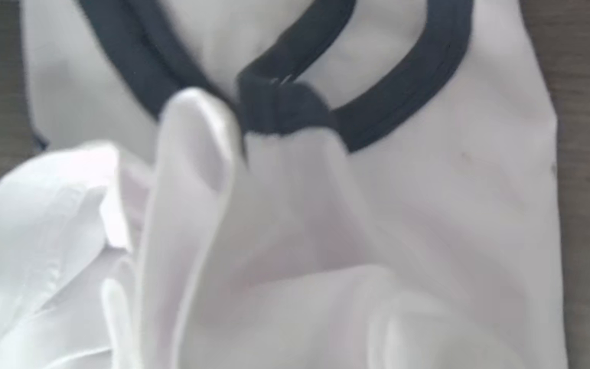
Prompt: Work out how far the spot at (478, 189) is from the camera's viewpoint.
a) 15.9 centimetres
b) 9.2 centimetres
Response: a

Prompt: How far is the spot at (20, 29) from where the picture was taken?
a) 27.5 centimetres
b) 6.3 centimetres
c) 13.2 centimetres
Response: a

Prompt: Give me the direct distance from the spot at (20, 29) to the spot at (585, 284).
a) 27.0 centimetres
b) 38.4 centimetres
Response: a

Prompt: Find which of the spot at (85, 4) and the spot at (469, 83) lies farther from the camera.
a) the spot at (469, 83)
b) the spot at (85, 4)
Response: b

Prompt: How far apart are the spot at (478, 189) and the spot at (469, 83) in real space, point to point?
a) 3.3 centimetres
b) 1.6 centimetres
Response: a

Prompt: What's the 3D distance the spot at (85, 4) to the spot at (457, 179)?
a) 25.2 centimetres
b) 16.3 centimetres
Response: b

